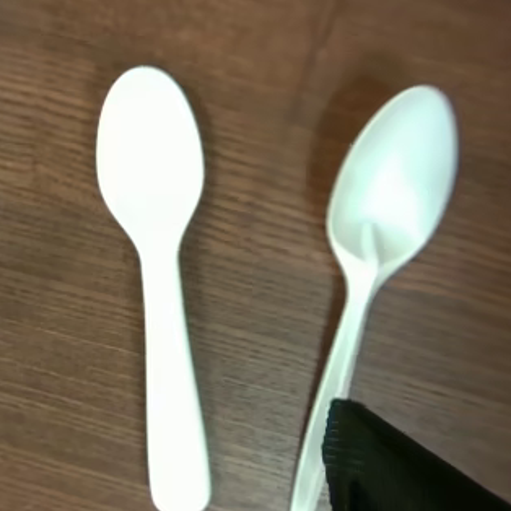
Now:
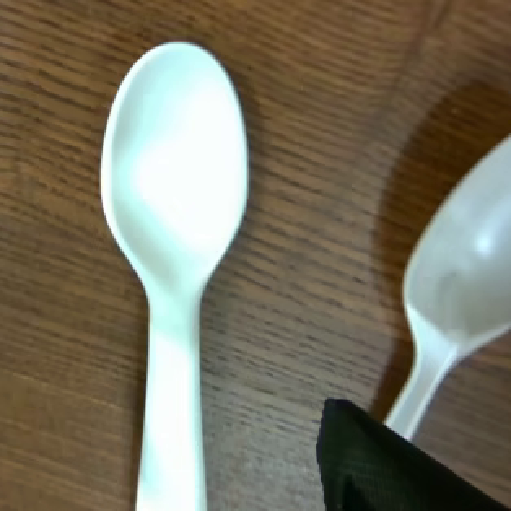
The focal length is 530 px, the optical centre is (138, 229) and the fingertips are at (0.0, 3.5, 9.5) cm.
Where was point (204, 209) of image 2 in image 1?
[173, 187]
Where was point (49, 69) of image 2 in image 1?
[53, 95]
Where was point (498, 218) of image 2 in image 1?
[385, 173]
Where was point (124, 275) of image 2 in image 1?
[121, 243]
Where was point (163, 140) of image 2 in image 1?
[138, 137]
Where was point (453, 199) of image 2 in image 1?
[348, 161]
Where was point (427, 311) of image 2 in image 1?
[350, 251]
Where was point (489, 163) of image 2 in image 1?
[368, 131]
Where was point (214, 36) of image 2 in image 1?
[168, 62]
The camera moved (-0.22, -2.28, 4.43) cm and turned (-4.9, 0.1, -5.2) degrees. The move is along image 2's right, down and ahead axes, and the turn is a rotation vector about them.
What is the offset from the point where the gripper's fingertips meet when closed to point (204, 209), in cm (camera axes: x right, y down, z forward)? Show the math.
Match in image 1: (173, 187)
Lens distortion: small
Without the rotation = (173, 187) rotated by (4.9, -0.1, 5.2) degrees = (178, 144)
Disparity in y = 144 - 209 = -65 px
Pixels from centre = 144 - 229 = -85 px
Depth = (focal length * move down - pixels from centre * move ahead) / disparity = (530 * (-2.28) - (-85) * 4.43) / (-65) = (-1208.4 - (-376.55)) / (-65) = -831.85 / (-65) = 12.8 cm
Right of the camera = (x - centre x) * depth / focal length = (204 - 138) * 12.8 / 530 = 1.6 cm
Down from the camera = (y - centre y) * depth / focal length = (209 - 229) * 12.8 / 530 = -0.5 cm
Offset = (right, down, depth) - fingertips = (1.6, -0.5, 12.8) - (0.0, 3.5, 9.5) = (1.6, -4.0, 3.3) cm
Between the fingers? no
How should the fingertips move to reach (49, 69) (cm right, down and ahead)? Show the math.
Match in image 1: (53, 95)
Lens distortion: small
Without the rotation = (53, 95) rotated by (4.9, -0.1, 5.2) degrees = (65, 38)
Disparity in y = 38 - 69 = -31 px
Pixels from centre = 38 - 229 = -191 px
Depth = (focal length * move down - pixels from centre * move ahead) / disparity = (530 * (-2.28) - (-191) * 4.43) / (-31) = (-1208.4 - (-846.13)) / (-31) = -362.27 / (-31) = 11.7 cm
Right of the camera = (x - centre x) * depth / focal length = (49 - 138) * 11.7 / 530 = -2.0 cm
Down from the camera = (y - centre y) * depth / focal length = (69 - 229) * 11.7 / 530 = -3.5 cm
Offset = (right, down, depth) - fingertips = (-2.0, -3.5, 11.7) - (0.0, 3.5, 9.5) = (-2.0, -7.0, 2.2) cm
Between the fingers? no
